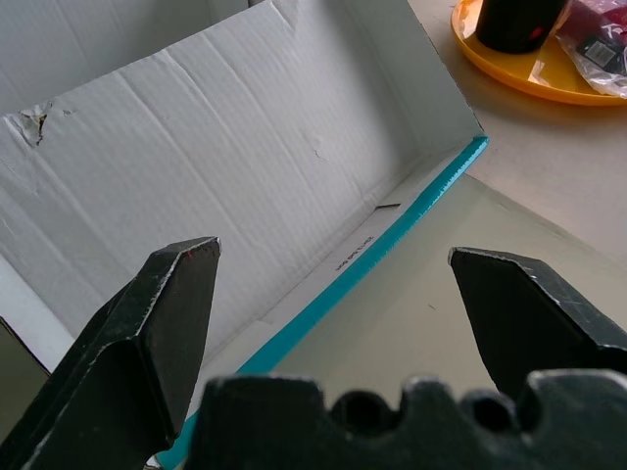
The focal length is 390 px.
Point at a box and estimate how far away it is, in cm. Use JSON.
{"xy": [301, 129], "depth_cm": 21.7}
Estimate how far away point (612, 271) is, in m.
0.217
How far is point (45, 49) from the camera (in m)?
0.248
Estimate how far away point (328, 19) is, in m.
0.237
